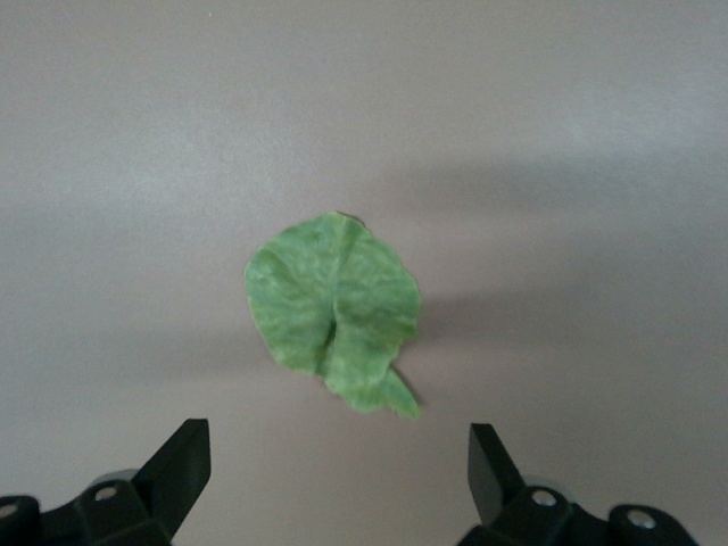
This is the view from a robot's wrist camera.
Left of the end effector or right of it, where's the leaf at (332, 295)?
Left
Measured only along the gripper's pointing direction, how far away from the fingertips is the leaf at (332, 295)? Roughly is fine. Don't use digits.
One hundred twenty-five millimetres
